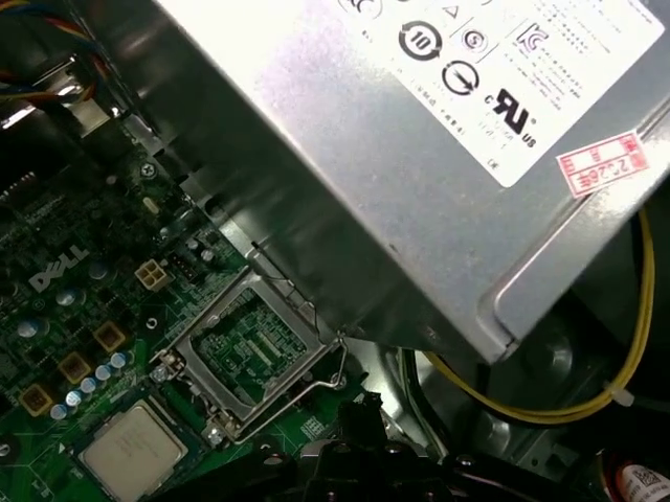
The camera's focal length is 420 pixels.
[INFO] measured depth of the power supply located at (420,158): 5.9 cm
[INFO] sensor-to-cpu located at (132,449) distance: 17.0 cm
[INFO] the socket located at (245,350) rearward offset from the point at (239,163): 9.3 cm
[INFO] depth of the point at (538,375): 21.6 cm
[INFO] range to the point at (431,346): 7.5 cm
[INFO] depth reading for the point at (650,157): 6.4 cm
[INFO] the cpu located at (132,449)–the power supply located at (420,158) distance: 17.4 cm
[INFO] closer: the point at (262,249) or the point at (539,77): The point at (539,77)
